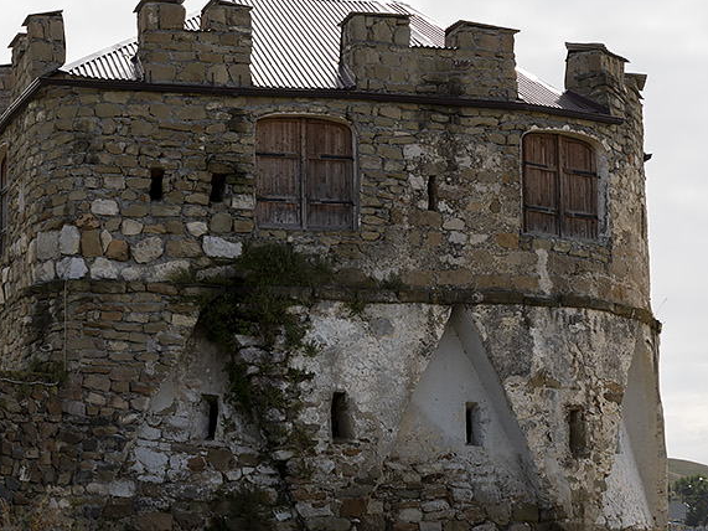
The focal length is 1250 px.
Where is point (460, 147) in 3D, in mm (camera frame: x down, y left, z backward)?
(-1674, -1501, -17836)

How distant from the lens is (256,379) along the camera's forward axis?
16.5 m

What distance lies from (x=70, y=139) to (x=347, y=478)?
230 inches

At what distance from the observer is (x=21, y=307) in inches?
665

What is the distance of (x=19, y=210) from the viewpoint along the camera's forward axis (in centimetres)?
1746

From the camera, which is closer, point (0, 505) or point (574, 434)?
point (0, 505)

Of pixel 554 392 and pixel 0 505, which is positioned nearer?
pixel 0 505

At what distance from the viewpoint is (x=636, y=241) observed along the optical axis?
64.4 ft

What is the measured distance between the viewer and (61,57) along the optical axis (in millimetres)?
17565

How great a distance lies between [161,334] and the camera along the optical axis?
16.3 m

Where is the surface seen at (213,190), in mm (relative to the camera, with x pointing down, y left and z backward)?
(-1022, 1911, -17005)

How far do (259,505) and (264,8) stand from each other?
27.2 feet

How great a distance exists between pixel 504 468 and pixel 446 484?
0.91 m

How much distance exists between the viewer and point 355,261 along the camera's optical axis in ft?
56.3

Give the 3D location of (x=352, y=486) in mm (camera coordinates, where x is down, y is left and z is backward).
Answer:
(2937, 20, -16606)

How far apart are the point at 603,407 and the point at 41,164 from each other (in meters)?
8.69

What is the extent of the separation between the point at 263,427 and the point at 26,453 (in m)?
3.10

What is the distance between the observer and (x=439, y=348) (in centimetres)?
1766

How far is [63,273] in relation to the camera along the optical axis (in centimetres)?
1620

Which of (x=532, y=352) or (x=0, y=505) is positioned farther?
(x=532, y=352)

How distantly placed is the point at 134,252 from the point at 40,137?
2.18m
